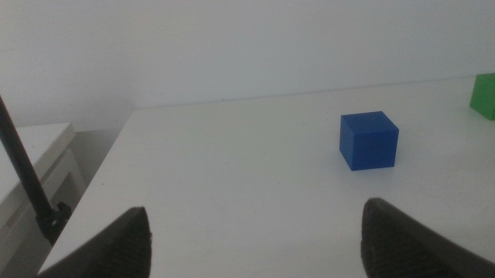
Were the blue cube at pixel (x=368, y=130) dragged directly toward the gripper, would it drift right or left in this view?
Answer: left
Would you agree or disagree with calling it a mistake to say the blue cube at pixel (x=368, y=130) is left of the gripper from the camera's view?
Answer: agree
